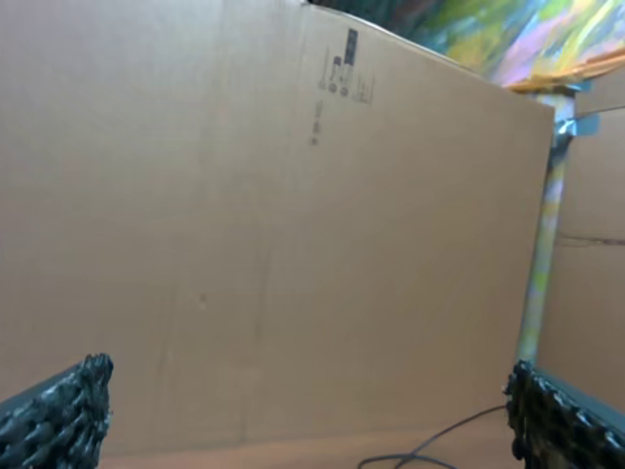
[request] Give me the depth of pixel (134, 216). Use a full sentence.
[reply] Relative to the camera, pixel (134, 216) sits at a depth of 60.2 centimeters.
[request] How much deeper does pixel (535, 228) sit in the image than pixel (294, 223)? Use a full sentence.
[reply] How much farther pixel (535, 228) is than pixel (294, 223) from the camera: 31.1 centimeters.
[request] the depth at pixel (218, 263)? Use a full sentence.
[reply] From the viewpoint of this photo, pixel (218, 263) is 66.1 centimeters away.
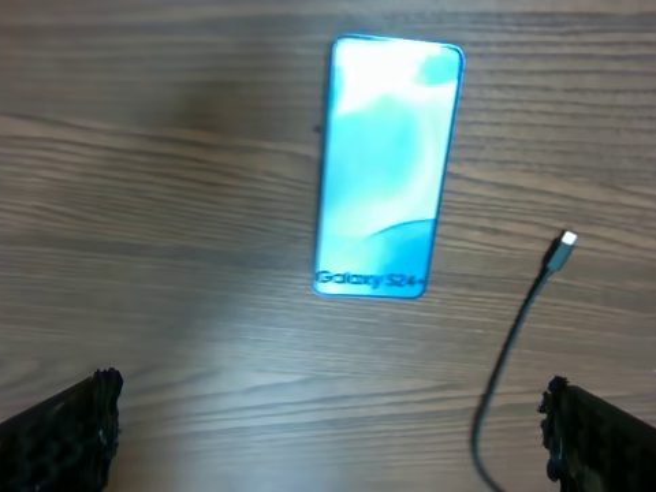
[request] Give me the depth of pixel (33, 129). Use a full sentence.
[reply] Relative to the camera, pixel (33, 129) sits at a depth of 25.5 centimeters.
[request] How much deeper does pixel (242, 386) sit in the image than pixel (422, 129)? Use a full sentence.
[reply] How much farther pixel (242, 386) is than pixel (422, 129) from the camera: 6.4 centimeters.
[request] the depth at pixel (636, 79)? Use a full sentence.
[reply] From the viewpoint of this photo, pixel (636, 79) is 26.6 centimeters away.
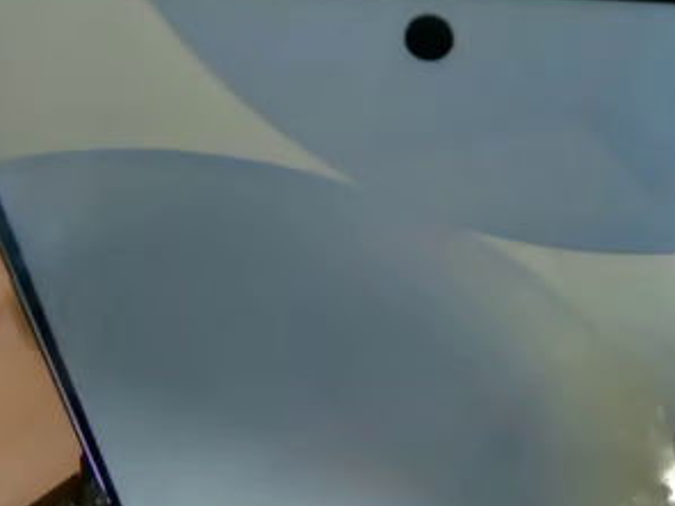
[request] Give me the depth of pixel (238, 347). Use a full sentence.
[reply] Relative to the camera, pixel (238, 347) sits at a depth of 7.2 centimeters.
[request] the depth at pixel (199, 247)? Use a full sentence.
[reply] From the viewpoint of this photo, pixel (199, 247) is 6.6 centimeters away.
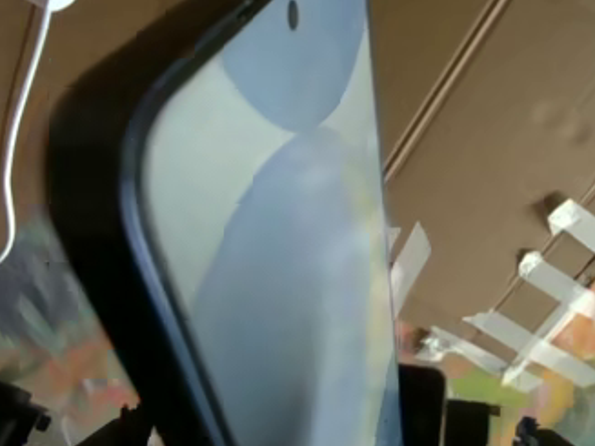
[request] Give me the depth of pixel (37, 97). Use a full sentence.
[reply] Relative to the camera, pixel (37, 97) sits at a depth of 63.7 centimeters.
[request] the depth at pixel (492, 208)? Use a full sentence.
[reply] From the viewpoint of this photo, pixel (492, 208) is 99.4 centimeters away.
